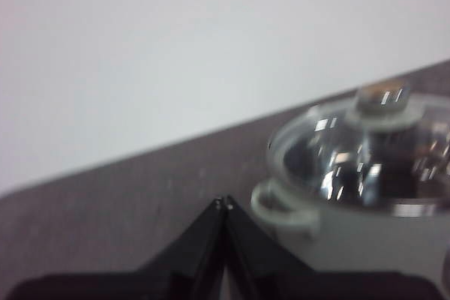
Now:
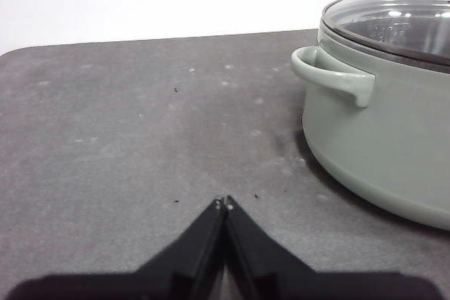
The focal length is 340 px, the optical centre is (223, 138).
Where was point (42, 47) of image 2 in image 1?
[25, 188]
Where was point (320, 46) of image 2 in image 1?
[272, 181]
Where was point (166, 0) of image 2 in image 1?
[134, 121]
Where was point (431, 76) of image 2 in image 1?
[359, 213]
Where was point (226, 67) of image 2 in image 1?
[200, 175]
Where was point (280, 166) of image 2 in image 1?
hidden
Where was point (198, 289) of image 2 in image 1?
on the gripper
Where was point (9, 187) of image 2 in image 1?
out of view
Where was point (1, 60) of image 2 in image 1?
out of view
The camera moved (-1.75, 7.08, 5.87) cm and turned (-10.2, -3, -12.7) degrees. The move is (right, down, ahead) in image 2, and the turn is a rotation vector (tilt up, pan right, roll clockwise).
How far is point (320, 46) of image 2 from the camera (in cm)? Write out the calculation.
Same point in image 1: (272, 181)
Lens distortion: small
Without the rotation = (272, 181) rotated by (10.2, 3, 12.7) degrees = (286, 132)
Disparity in y = 132 - 46 = 86 px
Pixels from centre = 132 - 138 = -6 px
Depth = (focal length · move down - pixels from centre · move ahead) / disparity = (340 · 7.08 - (-6) · 5.87) / 86 = (2407.2 - (-35.22)) / 86 = 2442.42 / 86 = 28.4 cm
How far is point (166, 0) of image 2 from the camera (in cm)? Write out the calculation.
Same point in image 1: (134, 121)
Lens distortion: small
Without the rotation = (134, 121) rotated by (10.2, 3, 12.7) degrees = (163, 42)
Disparity in y = 42 - 0 = 42 px
Pixels from centre = 42 - 138 = -96 px
Depth = (focal length · move down - pixels from centre · move ahead) / disparity = (340 · 7.08 - (-96) · 5.87) / 42 = (2407.2 - (-563.52)) / 42 = 2970.72 / 42 = 70.7 cm
